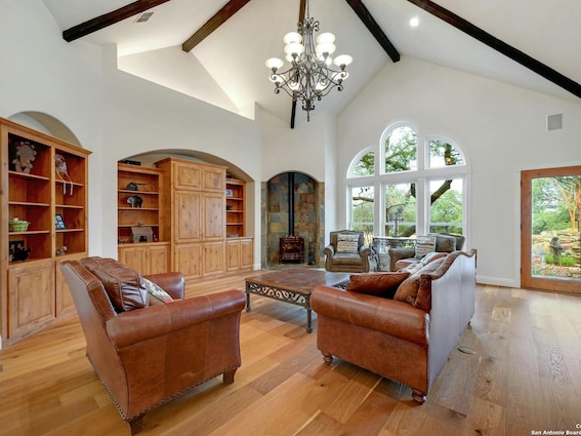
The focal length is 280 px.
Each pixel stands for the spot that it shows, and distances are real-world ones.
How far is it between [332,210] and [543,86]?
4262mm

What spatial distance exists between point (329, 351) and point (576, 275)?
4618mm

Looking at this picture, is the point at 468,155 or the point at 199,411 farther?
the point at 468,155

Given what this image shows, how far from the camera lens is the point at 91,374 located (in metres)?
2.16

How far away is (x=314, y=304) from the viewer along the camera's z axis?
2.28 meters

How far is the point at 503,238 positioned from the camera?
191 inches

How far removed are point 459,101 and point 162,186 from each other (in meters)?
5.79

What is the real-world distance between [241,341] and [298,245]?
4.39 meters

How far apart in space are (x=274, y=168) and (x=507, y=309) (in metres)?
5.12

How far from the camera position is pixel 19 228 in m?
2.91

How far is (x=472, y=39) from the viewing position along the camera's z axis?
4.08m

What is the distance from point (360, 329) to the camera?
6.73 ft

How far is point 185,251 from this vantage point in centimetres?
516

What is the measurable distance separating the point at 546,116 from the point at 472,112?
3.44ft

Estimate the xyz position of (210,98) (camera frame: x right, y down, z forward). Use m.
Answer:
(-1.74, -2.59, 6.06)

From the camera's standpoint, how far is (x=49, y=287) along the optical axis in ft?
10.3

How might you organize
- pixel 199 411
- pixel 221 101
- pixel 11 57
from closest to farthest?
pixel 199 411
pixel 11 57
pixel 221 101

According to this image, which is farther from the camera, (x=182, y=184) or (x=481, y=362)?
(x=182, y=184)

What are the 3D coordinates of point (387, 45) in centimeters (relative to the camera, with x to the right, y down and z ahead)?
(191, -337, 545)

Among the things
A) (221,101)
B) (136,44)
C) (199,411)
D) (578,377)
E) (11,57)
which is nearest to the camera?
(199,411)

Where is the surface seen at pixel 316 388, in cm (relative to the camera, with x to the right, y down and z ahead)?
(18, 121, 198)

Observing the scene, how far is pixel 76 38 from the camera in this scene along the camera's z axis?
3.57 m

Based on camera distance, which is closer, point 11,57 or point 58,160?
point 11,57
